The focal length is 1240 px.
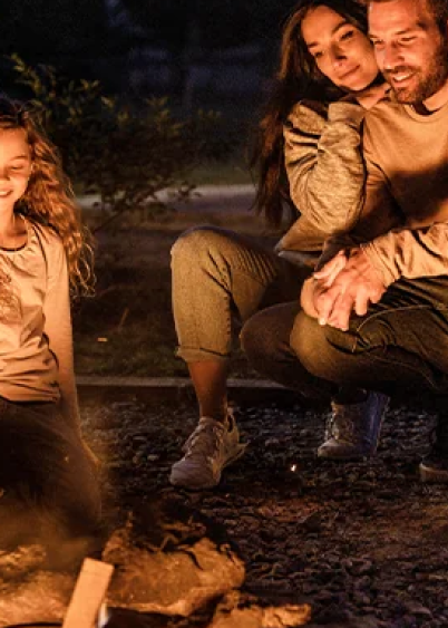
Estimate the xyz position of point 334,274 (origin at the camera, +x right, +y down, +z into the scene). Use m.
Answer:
(0.34, -0.12, 3.86)

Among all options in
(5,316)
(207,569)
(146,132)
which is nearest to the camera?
(207,569)

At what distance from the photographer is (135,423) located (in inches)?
201

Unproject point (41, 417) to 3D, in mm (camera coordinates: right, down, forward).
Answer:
(-570, 324, 3878)

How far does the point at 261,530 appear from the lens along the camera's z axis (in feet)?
12.5

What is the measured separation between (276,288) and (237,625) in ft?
5.95

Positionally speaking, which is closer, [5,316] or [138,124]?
[5,316]

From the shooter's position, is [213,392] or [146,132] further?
[146,132]

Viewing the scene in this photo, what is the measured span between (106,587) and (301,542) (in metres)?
1.16

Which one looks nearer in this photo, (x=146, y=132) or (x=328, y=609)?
(x=328, y=609)

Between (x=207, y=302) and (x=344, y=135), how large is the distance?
747 mm

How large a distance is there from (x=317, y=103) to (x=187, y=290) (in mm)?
792

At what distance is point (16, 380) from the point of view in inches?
154

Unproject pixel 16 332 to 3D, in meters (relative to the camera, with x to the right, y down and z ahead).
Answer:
(-0.65, 0.06, 3.90)

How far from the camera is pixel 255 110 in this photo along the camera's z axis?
4.83 meters

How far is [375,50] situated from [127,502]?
165 centimetres

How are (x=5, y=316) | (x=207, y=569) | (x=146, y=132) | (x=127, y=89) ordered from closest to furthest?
(x=207, y=569) < (x=5, y=316) < (x=146, y=132) < (x=127, y=89)

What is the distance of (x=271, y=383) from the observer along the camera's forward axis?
5.39 meters

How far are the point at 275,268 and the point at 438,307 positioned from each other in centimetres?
65

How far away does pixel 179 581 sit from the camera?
2987mm

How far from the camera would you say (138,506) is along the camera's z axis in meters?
3.24

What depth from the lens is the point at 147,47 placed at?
29359 millimetres

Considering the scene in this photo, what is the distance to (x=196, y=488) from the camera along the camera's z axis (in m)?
4.20
